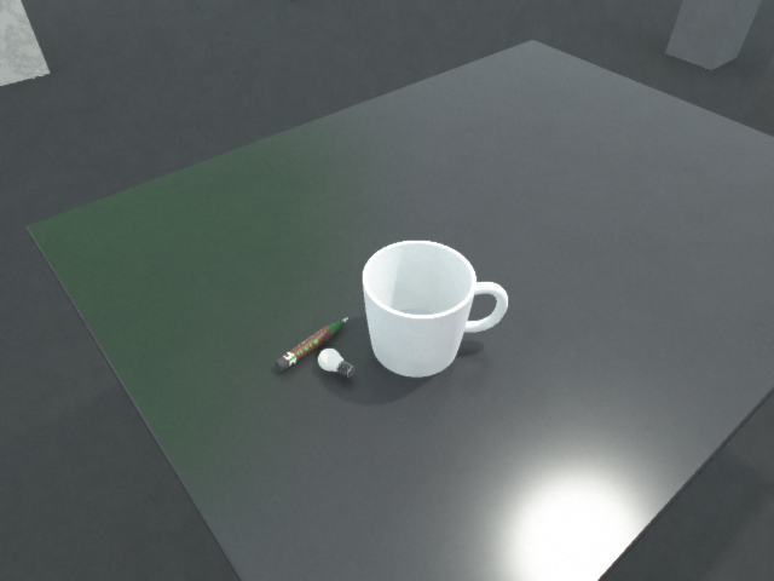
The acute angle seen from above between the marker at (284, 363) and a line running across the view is 45 degrees.
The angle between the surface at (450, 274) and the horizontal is 86 degrees.
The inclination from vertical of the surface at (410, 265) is 4 degrees.
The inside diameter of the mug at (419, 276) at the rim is 90 mm.
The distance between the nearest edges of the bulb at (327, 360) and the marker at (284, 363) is 13 mm.
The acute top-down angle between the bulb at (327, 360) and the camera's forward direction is 56 degrees.
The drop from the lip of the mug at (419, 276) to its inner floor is 80 mm.
